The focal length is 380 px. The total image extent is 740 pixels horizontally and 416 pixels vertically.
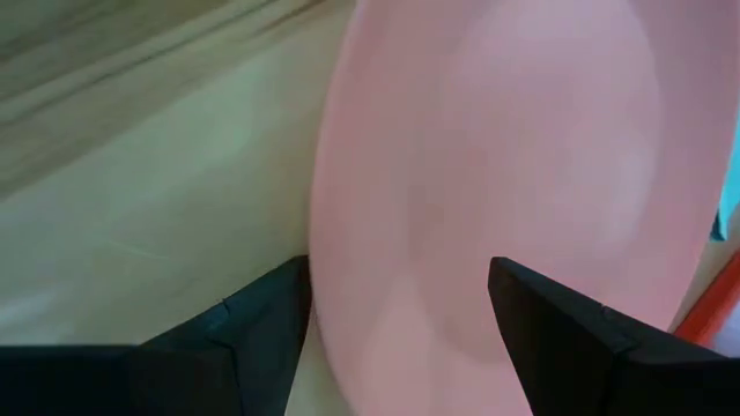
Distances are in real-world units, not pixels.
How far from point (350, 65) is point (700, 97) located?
0.672 ft

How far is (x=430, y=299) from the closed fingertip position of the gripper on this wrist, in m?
0.038

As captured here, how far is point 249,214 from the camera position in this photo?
10.1 cm

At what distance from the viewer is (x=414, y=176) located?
0.412 feet

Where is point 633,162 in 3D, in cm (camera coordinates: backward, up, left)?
(-19.7, 2.6, -13.9)

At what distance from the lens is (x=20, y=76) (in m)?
0.072

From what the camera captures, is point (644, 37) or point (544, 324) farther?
point (644, 37)

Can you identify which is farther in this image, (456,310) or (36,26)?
(456,310)

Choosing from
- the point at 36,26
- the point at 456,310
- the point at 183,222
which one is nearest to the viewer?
the point at 36,26

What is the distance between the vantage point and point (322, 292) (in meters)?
0.112

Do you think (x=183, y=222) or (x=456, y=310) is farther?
(x=456, y=310)

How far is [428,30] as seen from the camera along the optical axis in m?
0.113

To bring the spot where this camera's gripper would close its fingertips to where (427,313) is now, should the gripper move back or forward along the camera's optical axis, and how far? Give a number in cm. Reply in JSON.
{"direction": "forward", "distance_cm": 3.4}

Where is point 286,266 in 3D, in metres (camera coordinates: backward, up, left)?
(-0.095, -0.014, 0.022)

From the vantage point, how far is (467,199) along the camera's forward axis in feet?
0.462

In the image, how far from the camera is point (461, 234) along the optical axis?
0.470ft

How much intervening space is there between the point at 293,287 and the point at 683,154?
0.232 metres

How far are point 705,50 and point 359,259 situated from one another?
8.08 inches

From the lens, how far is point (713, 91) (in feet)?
0.639

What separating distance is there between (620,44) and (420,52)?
113 millimetres

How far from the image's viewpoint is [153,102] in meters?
0.084

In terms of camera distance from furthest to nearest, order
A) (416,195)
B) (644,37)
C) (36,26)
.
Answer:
(644,37), (416,195), (36,26)

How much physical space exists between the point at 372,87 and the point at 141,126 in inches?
2.37

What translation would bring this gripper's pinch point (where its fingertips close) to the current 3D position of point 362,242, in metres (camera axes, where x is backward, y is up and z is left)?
(-0.009, 0.009, 0.013)

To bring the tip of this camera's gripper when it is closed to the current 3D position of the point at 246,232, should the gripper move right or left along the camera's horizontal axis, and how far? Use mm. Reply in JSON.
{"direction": "left", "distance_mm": 44}

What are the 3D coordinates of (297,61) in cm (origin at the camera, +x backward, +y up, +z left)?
(-9.9, 3.9, 2.0)

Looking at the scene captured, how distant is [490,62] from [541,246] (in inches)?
3.46
